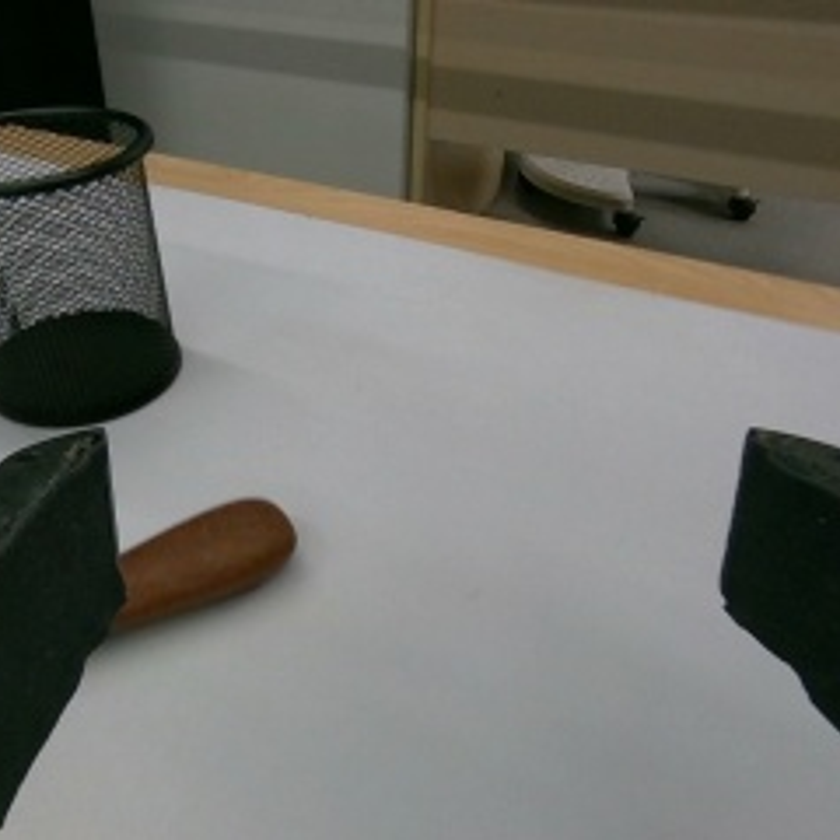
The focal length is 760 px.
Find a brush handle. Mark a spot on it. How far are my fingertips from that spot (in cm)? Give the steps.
Where the fingertips would meet: pixel (411, 477), depth: about 11.2 cm
Brush handle: pixel (211, 558), depth: about 22.6 cm
Ahead = object depth - fingertip depth = 22.6 - 11.2 = 11.4 cm
Right of the fingertips: about -5.0 cm
Down from the fingertips: about 3.2 cm
Total distance = sqrt(ahead^2 + right^2 + down^2) = sqrt(11.4^2 + (-5.0)^2 + 3.2^2) = 12.9 cm
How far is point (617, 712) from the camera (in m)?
0.205
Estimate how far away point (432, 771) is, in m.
0.192
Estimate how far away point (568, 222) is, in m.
1.886
